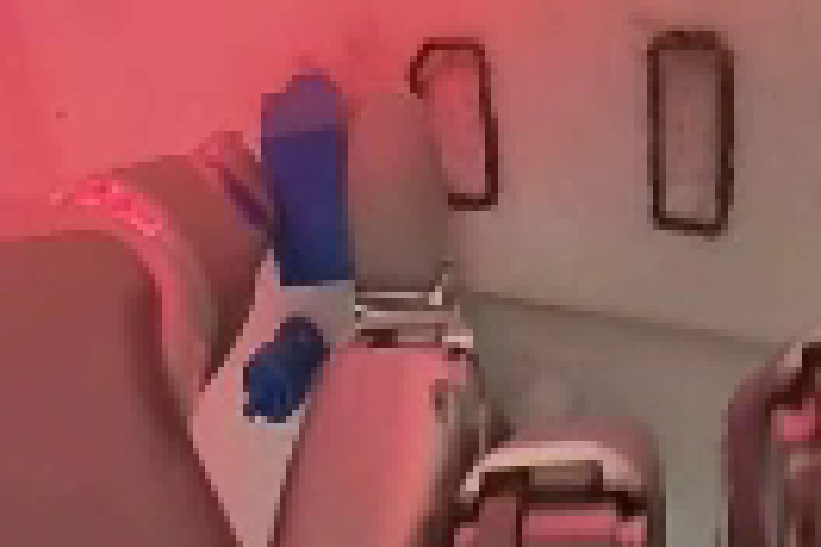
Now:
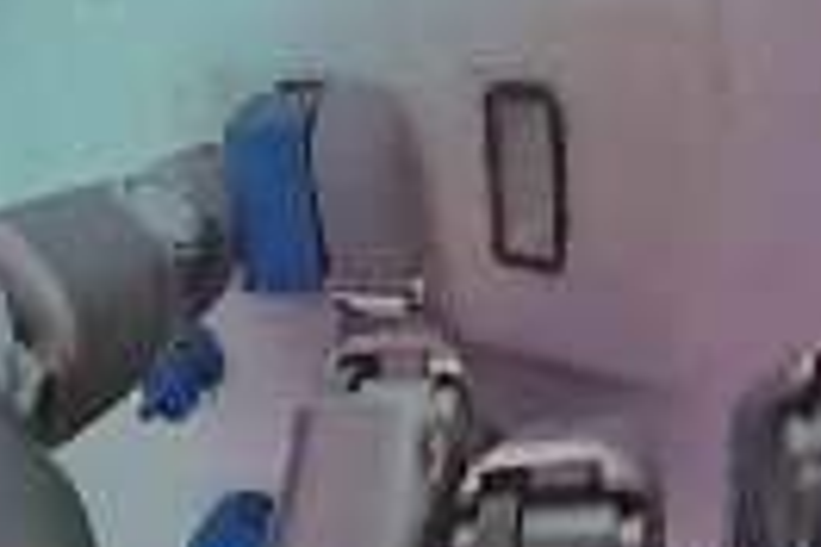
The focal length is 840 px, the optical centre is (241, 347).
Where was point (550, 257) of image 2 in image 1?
[711, 219]
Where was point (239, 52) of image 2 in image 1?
[379, 15]
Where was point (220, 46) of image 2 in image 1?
[360, 9]
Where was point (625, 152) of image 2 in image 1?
[794, 103]
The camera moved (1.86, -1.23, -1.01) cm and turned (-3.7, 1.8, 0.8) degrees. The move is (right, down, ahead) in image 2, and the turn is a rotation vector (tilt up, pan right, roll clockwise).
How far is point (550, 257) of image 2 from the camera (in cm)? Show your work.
Same point in image 1: (711, 219)
Lens distortion: too large to triangulate
Depth by eye ≈ 12.3 cm
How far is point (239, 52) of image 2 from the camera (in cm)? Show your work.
Same point in image 1: (379, 15)
Lens distortion: too large to triangulate
Depth by eye ≈ 14.1 cm
